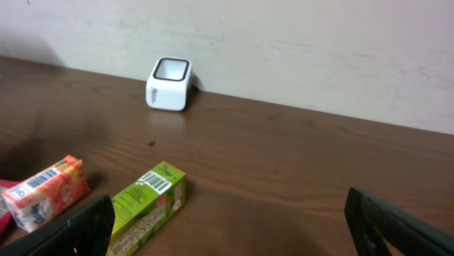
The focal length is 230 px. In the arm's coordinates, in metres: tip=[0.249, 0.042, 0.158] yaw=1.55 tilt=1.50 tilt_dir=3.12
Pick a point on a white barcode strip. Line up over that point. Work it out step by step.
White barcode strip: pixel (45, 177)
Spot straight below the gripper: below the picture
Offset right in the picture ≈ -0.186 m
Offset up in the picture ≈ 0.120 m
Picture right, in the arm's axes = (cos(yaw), sin(yaw)) = (cos(1.55), sin(1.55)) = (0.021, 1.000)
Picture up, in the arm's axes = (-sin(yaw), cos(yaw)) = (-1.000, 0.021)
Move = offset right × picture right + offset up × picture up = -0.186 × (0.021, 1.000) + 0.120 × (-1.000, 0.021) = (-0.124, -0.183) m
New position = tip + move = (0.249, 0.042) + (-0.124, -0.183) = (0.125, -0.141) m
Length of the move = √((-0.124)² + (-0.183)²) = 0.221 m
Lined up before the move (within 0.02 m)? 0.221 ≥ 0.02, so no
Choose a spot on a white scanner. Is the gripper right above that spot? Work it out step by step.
White scanner: pixel (169, 81)
Spot straight below the gripper: below the picture
Offset right in the picture ≈ -0.114 m
Offset up in the picture ≈ 0.400 m
Picture right, in the arm's axes = (cos(yaw), sin(yaw)) = (cos(1.55), sin(1.55)) = (0.021, 1.000)
Picture up, in the arm's axes = (-sin(yaw), cos(yaw)) = (-1.000, 0.021)
Move = offset right × picture right + offset up × picture up = -0.114 × (0.021, 1.000) + 0.400 × (-1.000, 0.021) = (-0.402, -0.106) m
New position = tip + move = (0.249, 0.042) + (-0.402, -0.106) = (-0.153, -0.064) m
Length of the move = √((-0.402)² + (-0.106)²) = 0.416 m
Lined up (within 0.02 m)? 0.416 ≥ 0.02, so no
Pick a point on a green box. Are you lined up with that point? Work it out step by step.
Green box: pixel (150, 201)
Spot straight below the gripper: below the picture
Offset right in the picture ≈ -0.064 m
Offset up in the picture ≈ 0.093 m
Picture right, in the arm's axes = (cos(yaw), sin(yaw)) = (cos(1.55), sin(1.55)) = (0.021, 1.000)
Picture up, in the arm's axes = (-sin(yaw), cos(yaw)) = (-1.000, 0.021)
Move = offset right × picture right + offset up × picture up = -0.064 × (0.021, 1.000) + 0.093 × (-1.000, 0.021) = (-0.094, -0.062) m
New position = tip + move = (0.249, 0.042) + (-0.094, -0.062) = (0.155, -0.020) m
Length of the move = √((-0.094)² + (-0.062)²) = 0.113 m
Lined up (within 0.02 m)? 0.113 ≥ 0.02, so no
